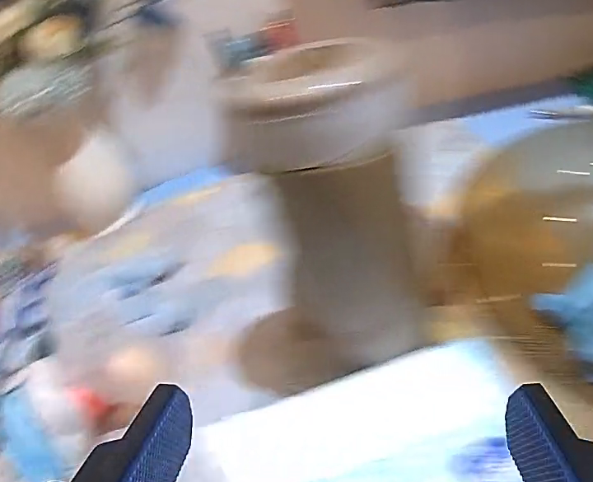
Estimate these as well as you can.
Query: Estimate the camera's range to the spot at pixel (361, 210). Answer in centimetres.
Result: Somewhere near 20.1 centimetres.
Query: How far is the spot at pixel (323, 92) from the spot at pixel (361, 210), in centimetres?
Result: They're about 5.1 centimetres apart.
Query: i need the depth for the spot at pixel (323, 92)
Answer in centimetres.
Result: I'd say 17.5 centimetres.
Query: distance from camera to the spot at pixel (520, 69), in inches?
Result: Close to 21.8 inches.
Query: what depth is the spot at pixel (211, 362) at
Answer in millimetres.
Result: Estimated at 358 millimetres.
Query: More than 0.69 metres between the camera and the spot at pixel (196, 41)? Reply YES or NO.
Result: NO.
